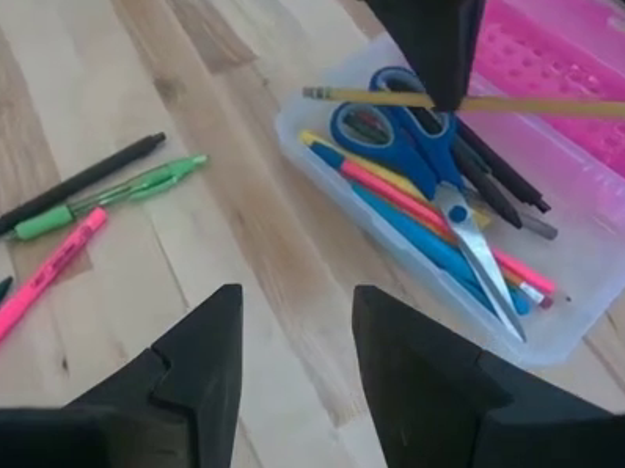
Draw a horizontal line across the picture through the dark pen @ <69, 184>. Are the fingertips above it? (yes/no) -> No.
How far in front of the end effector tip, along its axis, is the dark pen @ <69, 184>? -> The dark pen @ <69, 184>: 0.230 m.
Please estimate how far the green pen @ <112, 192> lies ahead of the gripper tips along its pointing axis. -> 0.227 m ahead.
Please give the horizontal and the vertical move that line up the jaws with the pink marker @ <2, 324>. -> 0.154 m to the left and 0.105 m down, roughly.
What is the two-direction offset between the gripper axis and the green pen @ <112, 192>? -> The sideways and vertical offset from the gripper's axis to the green pen @ <112, 192> is 0.103 m to the left and 0.048 m down.
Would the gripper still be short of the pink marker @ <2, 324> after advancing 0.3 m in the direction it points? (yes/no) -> No.
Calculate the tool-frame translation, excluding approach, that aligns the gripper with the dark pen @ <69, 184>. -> In gripper coordinates, pointing the fingers straight at the dark pen @ <69, 184> calls for a shift of 0.132 m to the left and 0.044 m down.
